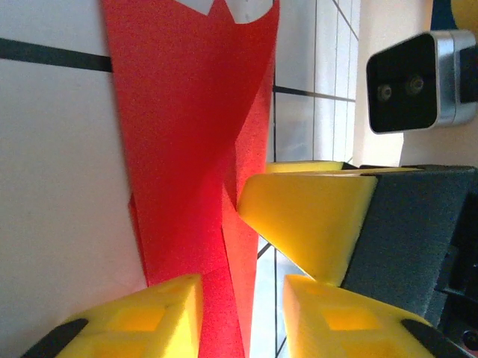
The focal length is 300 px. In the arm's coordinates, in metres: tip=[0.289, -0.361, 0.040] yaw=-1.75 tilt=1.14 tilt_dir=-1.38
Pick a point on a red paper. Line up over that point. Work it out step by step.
Red paper: at (190, 68)
Going straight down, the gripper lands at: (169, 270)
Gap right in the image ≈ 0.012 m
Gap up in the image ≈ 0.073 m
Image right, in the arm's axes = (cos(yaw), sin(yaw)) = (cos(-1.75), sin(-1.75)) = (-0.178, -0.984)
Image up, in the arm's axes = (-sin(yaw), cos(yaw)) = (0.984, -0.178)
Move = gap right × image right + gap up × image up = 0.012 × (-0.178, -0.984) + 0.073 × (0.984, -0.178) = (0.070, -0.025) m
New position = tip + move = (0.289, -0.361) + (0.070, -0.025) = (0.359, -0.386) m
Distance to move = √(0.070² + (-0.025)²) = 0.074 m
Lined up before moving (within 0.02 m)? 0.074 ≥ 0.02, so no
